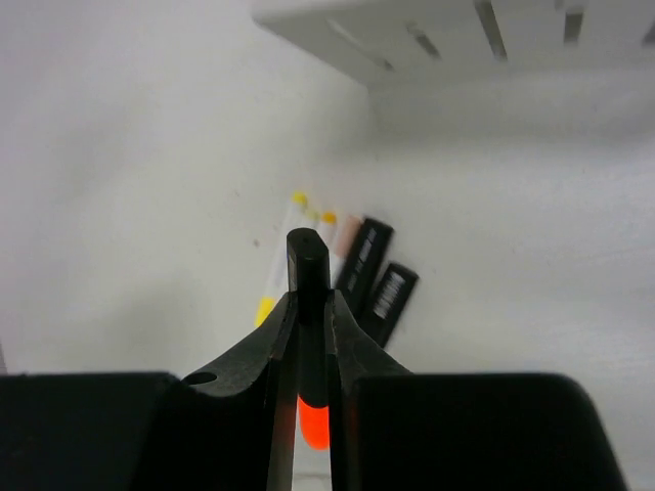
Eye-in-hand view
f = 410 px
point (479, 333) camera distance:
27.1 centimeters.
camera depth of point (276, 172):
33.3 centimeters.
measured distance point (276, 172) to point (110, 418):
31.2 centimeters.
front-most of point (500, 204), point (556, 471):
Point (556, 471).
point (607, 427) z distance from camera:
24.1 centimeters.
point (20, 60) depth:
49.6 centimeters.
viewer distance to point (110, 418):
3.2 centimeters.
